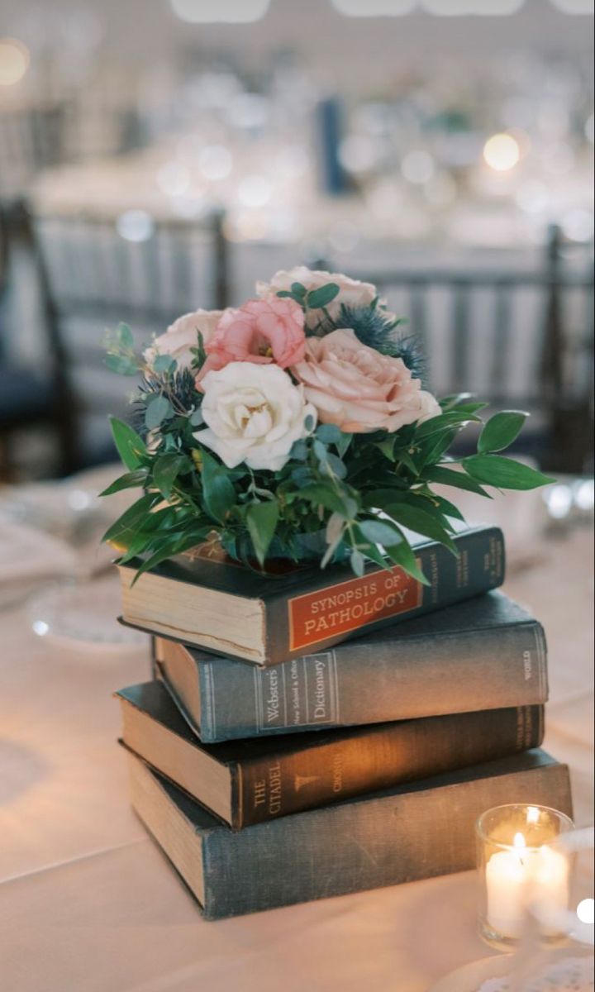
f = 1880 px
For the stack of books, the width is 9.7 in.
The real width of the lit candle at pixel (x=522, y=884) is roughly 1.8 in.
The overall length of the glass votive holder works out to 3.2 in.
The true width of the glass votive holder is 2.0 in.
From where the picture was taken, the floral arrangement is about 39.6 in away.
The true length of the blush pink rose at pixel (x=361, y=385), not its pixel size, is 3.1 in.
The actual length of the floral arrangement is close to 9.6 in.
